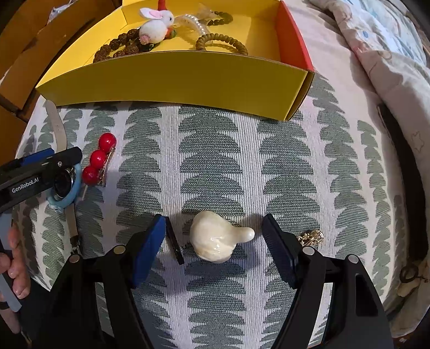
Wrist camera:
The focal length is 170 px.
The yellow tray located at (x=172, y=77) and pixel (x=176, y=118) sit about 0.04 meters from each other.
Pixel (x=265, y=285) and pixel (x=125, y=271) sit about 0.11 meters from each other.
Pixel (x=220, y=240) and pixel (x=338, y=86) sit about 0.23 meters from each other.
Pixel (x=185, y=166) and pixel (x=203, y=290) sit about 0.10 meters from each other.
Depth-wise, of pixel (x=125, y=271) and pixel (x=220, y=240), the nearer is pixel (x=125, y=271).
